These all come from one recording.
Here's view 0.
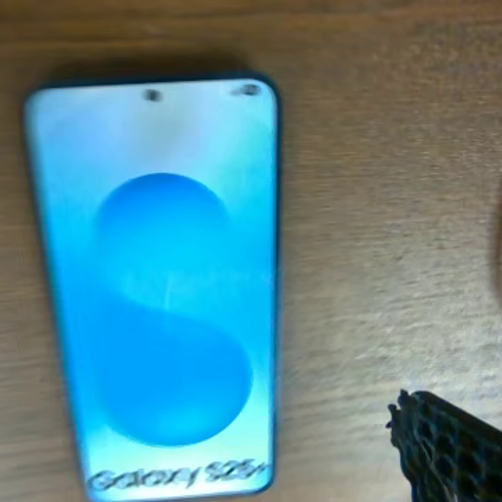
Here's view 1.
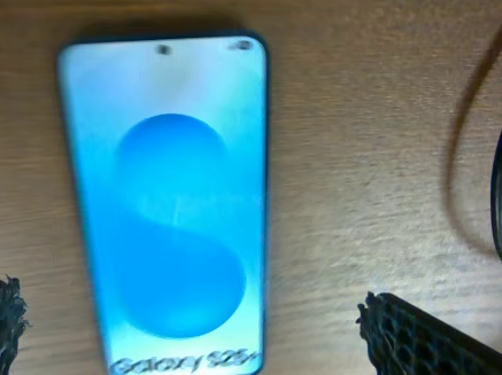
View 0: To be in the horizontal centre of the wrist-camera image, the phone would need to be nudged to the right.
